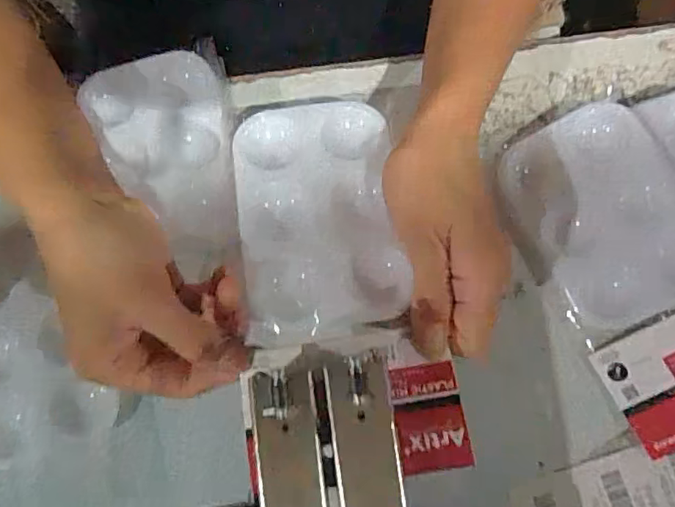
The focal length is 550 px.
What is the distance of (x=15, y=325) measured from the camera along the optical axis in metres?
0.320

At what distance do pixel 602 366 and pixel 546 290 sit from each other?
5.2 centimetres

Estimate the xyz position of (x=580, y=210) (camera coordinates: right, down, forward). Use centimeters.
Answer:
(14.5, -2.6, 33.2)

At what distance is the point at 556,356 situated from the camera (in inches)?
12.95

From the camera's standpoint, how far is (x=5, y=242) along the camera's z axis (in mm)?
333

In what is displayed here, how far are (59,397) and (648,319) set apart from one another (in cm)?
34.1

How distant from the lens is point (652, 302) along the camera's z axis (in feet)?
1.045

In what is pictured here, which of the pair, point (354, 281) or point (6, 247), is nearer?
point (354, 281)

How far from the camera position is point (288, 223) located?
0.281 metres

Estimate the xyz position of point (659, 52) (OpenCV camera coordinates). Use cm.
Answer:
(21.6, -13.5, 36.9)

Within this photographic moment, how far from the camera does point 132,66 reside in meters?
0.324

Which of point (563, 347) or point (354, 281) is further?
point (563, 347)

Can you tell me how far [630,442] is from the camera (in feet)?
1.043

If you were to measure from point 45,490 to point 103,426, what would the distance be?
4.6 centimetres

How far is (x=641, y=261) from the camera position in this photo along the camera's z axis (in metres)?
0.323

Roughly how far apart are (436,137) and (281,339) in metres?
0.120

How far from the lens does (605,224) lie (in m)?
0.328

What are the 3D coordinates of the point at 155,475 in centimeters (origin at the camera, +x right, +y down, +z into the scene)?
(-10.3, 12.5, 31.3)

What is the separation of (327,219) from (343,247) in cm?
1.8

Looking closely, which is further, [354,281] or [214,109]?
[214,109]

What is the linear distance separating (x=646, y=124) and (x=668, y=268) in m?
0.086
